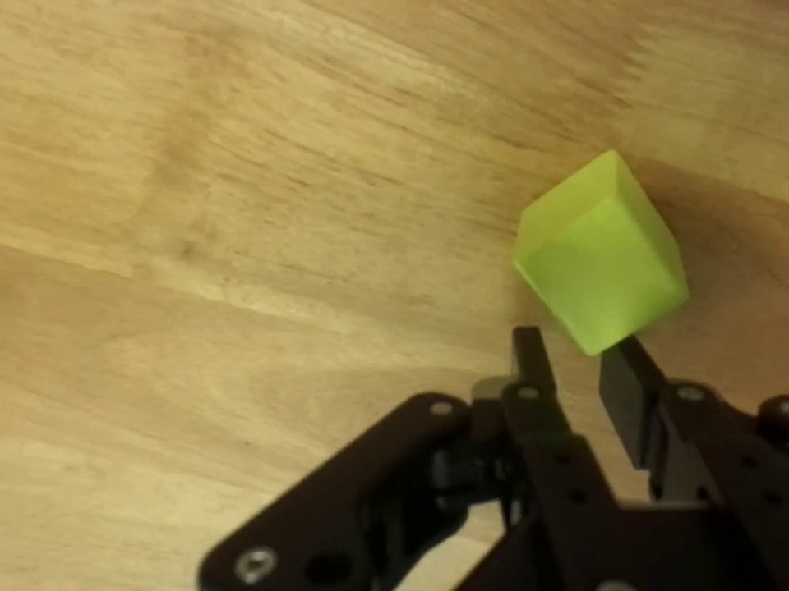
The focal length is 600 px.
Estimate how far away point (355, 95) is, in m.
0.149
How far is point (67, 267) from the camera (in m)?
0.174
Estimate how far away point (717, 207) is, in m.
0.161
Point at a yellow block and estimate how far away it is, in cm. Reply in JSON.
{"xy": [603, 271], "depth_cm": 13.1}
